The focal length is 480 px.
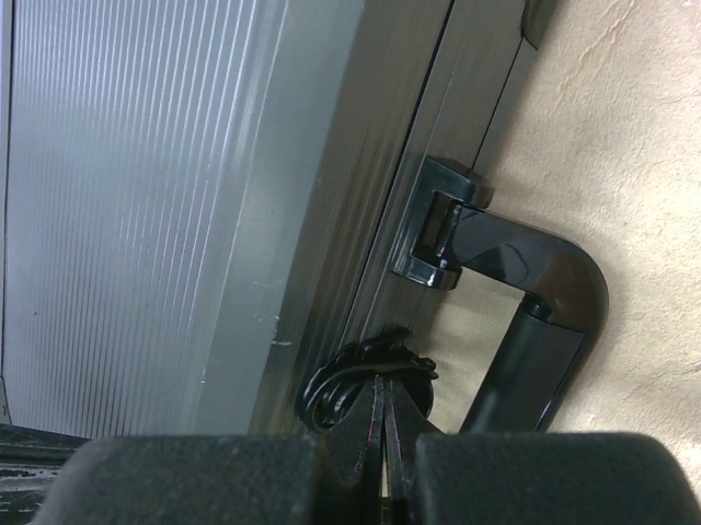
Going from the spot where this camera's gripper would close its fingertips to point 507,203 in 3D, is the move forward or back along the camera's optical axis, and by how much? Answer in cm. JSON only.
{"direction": "forward", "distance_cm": 2.5}

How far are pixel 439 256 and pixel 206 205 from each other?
0.066 metres

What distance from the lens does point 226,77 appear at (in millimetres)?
114

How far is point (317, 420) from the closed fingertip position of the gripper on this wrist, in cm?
2.5

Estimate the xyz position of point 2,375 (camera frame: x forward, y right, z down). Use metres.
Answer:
(0.275, -0.190, 0.062)

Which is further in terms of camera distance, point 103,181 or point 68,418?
point 68,418

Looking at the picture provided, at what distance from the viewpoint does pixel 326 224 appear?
11.8cm

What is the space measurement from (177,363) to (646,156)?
0.154m

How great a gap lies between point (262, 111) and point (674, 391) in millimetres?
143

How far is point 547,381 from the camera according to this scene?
0.484 ft

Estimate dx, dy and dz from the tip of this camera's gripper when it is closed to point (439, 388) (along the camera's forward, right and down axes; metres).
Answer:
(0.052, 0.027, 0.015)

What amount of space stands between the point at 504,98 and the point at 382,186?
5.7 centimetres

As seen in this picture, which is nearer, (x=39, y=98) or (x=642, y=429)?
(x=642, y=429)

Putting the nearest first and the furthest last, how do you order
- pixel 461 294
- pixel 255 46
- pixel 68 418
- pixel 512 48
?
pixel 255 46 < pixel 512 48 < pixel 461 294 < pixel 68 418

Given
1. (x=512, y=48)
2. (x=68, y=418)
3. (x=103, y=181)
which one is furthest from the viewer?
(x=68, y=418)

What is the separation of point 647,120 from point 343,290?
0.106 m

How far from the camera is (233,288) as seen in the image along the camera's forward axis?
0.120m

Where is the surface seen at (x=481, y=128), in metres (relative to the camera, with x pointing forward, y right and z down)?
(0.147, 0.041, -0.042)

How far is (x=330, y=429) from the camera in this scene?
9.4 centimetres

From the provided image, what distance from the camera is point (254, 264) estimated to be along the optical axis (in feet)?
0.384

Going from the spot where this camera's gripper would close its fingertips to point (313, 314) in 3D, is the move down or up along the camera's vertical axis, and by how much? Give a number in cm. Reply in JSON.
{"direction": "up", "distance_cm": 2.4}

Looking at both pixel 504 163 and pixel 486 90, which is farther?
pixel 504 163

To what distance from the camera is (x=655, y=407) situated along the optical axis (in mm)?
141

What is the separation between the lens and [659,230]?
0.137 meters

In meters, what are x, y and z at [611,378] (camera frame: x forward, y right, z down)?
(0.150, 0.087, 0.039)

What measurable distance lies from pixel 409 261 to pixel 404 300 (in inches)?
0.99

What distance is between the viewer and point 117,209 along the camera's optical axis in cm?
16.1
